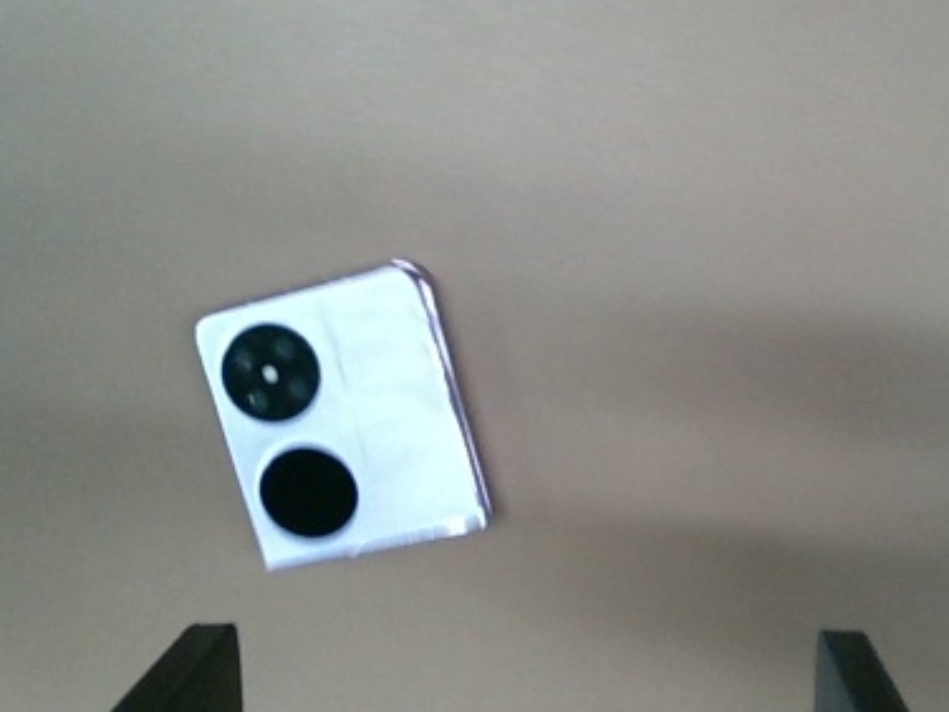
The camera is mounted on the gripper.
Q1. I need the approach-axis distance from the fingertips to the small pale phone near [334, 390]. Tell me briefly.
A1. Still 0.142 m.

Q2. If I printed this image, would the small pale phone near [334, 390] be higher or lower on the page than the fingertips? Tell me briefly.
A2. The small pale phone near [334, 390] is higher in the image.

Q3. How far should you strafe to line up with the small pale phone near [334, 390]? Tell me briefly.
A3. 0.071 m to the left, approximately.

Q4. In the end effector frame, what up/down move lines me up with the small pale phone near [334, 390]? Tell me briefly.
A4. 0.015 m up in the tool frame.

